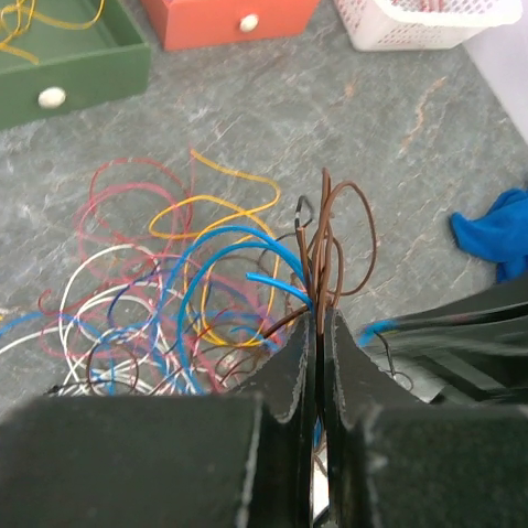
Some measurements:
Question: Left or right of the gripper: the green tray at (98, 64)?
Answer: left

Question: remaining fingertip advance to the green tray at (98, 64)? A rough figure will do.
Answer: around 287 mm

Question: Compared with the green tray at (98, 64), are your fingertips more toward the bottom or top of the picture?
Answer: bottom

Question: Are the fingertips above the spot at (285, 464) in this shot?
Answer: yes

